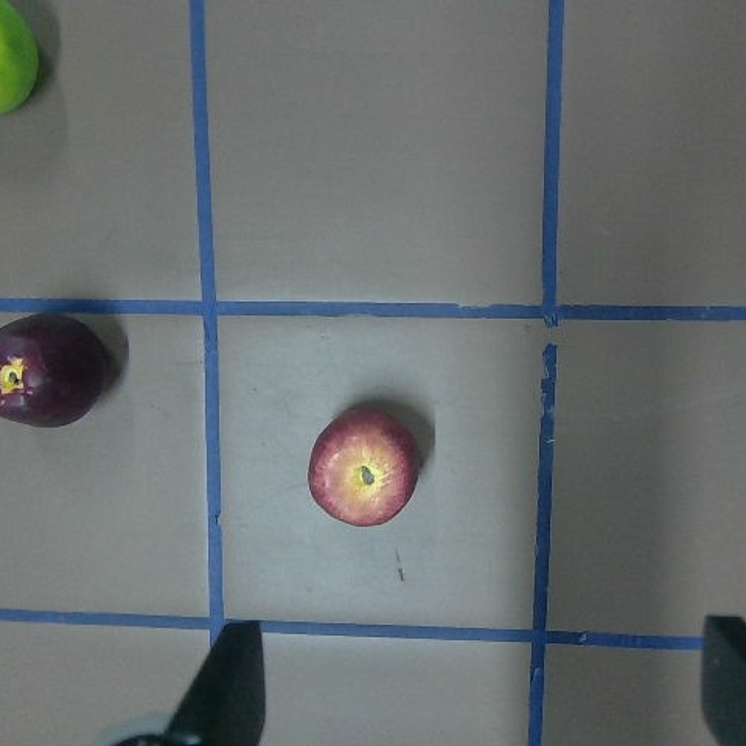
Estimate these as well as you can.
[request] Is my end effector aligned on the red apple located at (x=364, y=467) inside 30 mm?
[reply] no
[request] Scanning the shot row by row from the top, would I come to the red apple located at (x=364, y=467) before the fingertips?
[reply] Yes.
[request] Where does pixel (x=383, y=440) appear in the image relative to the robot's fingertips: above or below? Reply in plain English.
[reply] Pixel (x=383, y=440) appears above the robot's fingertips in the image.
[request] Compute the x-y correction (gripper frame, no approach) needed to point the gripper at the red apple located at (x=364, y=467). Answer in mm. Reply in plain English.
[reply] The sideways and vertical offset from the gripper's axis to the red apple located at (x=364, y=467) is 52 mm to the left and 35 mm down.
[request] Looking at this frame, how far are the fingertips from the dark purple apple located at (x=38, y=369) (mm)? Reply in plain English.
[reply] The straight-line distance between the gripper tips and the dark purple apple located at (x=38, y=369) is 383 mm.
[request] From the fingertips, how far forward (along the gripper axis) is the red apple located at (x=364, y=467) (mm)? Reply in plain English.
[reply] Measured along the approach axis, the fingertips are short of the red apple located at (x=364, y=467) by 299 mm.
